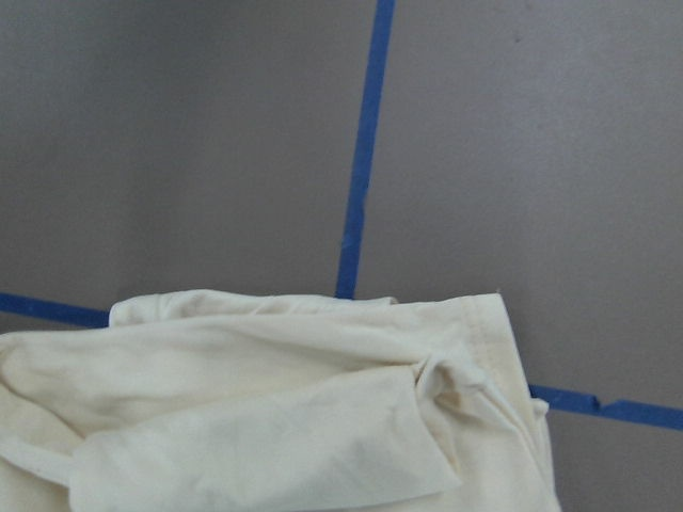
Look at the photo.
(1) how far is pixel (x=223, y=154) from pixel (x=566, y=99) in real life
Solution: 18.7 centimetres
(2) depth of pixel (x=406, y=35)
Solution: 27.5 centimetres
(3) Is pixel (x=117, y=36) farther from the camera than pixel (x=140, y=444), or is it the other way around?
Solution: Pixel (x=117, y=36)
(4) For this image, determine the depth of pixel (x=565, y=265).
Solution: 24.9 centimetres
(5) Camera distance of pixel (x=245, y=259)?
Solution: 26.2 centimetres
